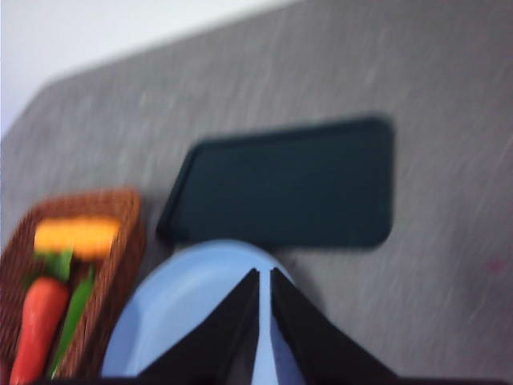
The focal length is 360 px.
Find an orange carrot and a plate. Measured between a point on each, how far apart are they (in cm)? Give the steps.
Orange carrot: at (45, 302), depth ≈ 38.3 cm
Plate: at (186, 288), depth ≈ 37.2 cm
Difference in the image plane ≈ 15.2 cm
Depth difference = 38.3 - 37.2 = 1.1 cm
Distance = sqrt(difference in the image plane^2 + depth difference^2) = sqrt(15.2^2 + 1.1^2) = 15.2 cm
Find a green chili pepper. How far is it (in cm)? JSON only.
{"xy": [82, 292], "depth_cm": 37.7}
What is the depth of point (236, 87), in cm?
55.8
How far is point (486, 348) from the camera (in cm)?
24.6
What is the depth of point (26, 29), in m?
0.83
